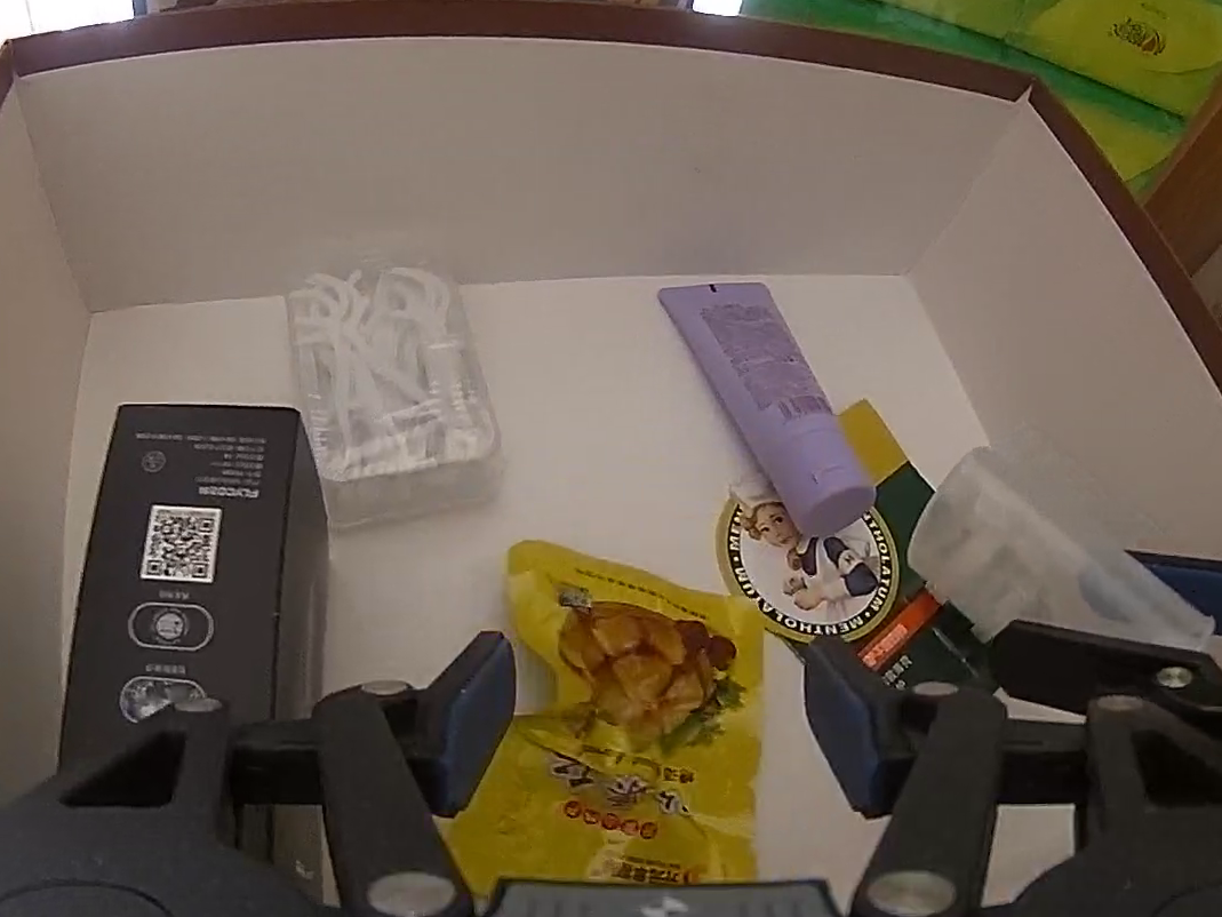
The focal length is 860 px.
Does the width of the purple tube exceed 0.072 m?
no
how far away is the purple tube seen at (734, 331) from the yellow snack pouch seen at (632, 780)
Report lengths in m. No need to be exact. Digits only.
0.16
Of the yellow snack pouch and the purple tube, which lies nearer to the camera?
yellow snack pouch
